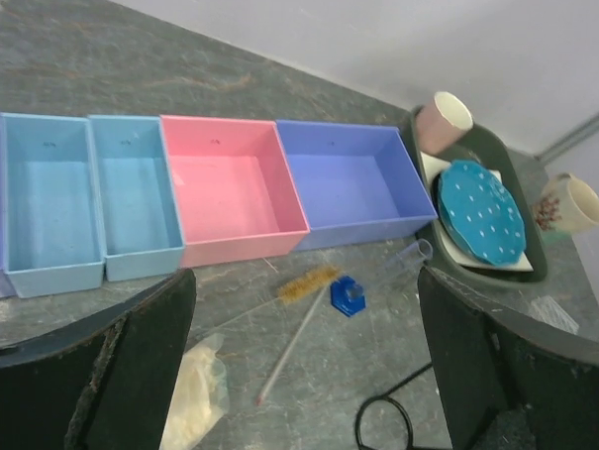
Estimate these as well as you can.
Input: What's the distance from my viewpoint to the surface at 121,17, in m? Use a full sentence.
Output: The camera sees the surface at 121,17 at a depth of 0.608m.
Input: Which is further into the scene, the surface at 572,140 or the surface at 224,335? Use a full sentence.
Output: Between the surface at 572,140 and the surface at 224,335, the greater distance from the camera belongs to the surface at 572,140.
Input: Need to know the nearer one: the surface at 34,304 or the surface at 519,122. Use a full sentence.
Output: Weighing the surface at 34,304 against the surface at 519,122 for camera distance, the nearer is the surface at 34,304.
Input: What's the camera's distance to the surface at 183,208, in m? Use a full sentence.
Output: The surface at 183,208 is at a depth of 0.494m.
Input: Camera distance of the surface at 140,171, in m? Use a full sentence.
Output: The surface at 140,171 lies at roughly 0.492m from the camera.
Input: how far away is the surface at 183,208 from the surface at 121,17
Report lengths in m. Use a full sentence.
Output: Between the surface at 121,17 and the surface at 183,208, the distance is 0.348m.
Input: If you stretched a string from the surface at 572,140 straight to the surface at 140,171, how long would it be, in m? Use a full sentence.
Output: Taking depth into account, the surface at 572,140 and the surface at 140,171 are 0.967m apart.
